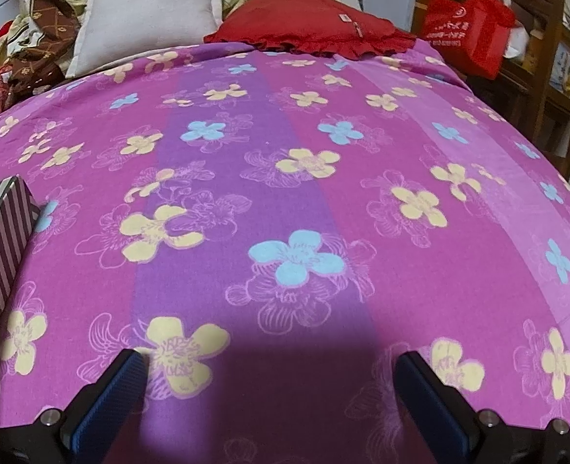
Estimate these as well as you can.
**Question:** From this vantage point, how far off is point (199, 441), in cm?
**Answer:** 8.7 centimeters

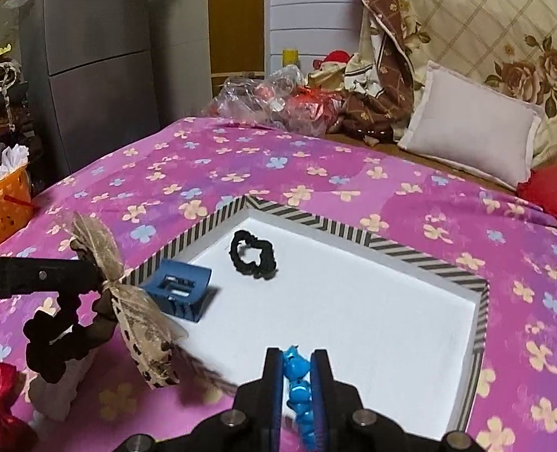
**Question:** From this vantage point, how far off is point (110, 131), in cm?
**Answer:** 125.9 centimeters

